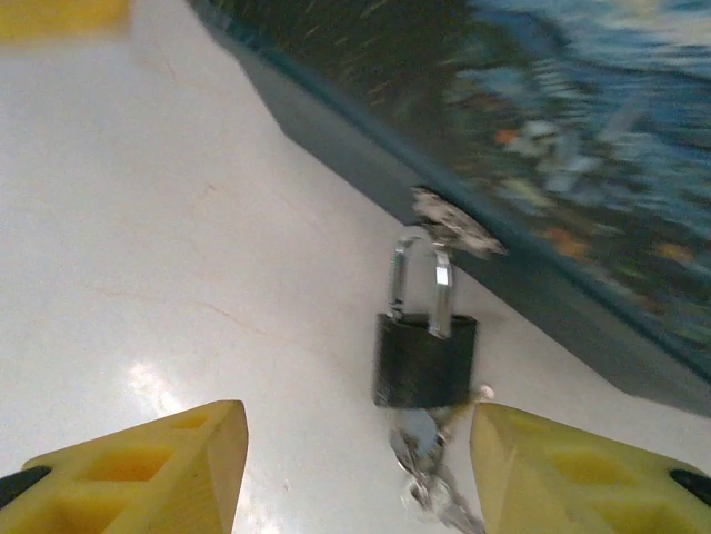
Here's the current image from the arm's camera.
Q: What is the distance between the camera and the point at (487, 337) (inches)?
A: Approx. 5.9 inches
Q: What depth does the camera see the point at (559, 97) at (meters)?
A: Approx. 0.083 meters
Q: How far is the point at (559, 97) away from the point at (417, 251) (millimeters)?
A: Approx. 80 millimeters
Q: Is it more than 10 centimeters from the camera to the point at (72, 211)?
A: Yep
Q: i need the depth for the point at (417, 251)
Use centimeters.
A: Approx. 15.7 centimeters
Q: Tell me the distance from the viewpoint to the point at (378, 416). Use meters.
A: Approx. 0.151 meters
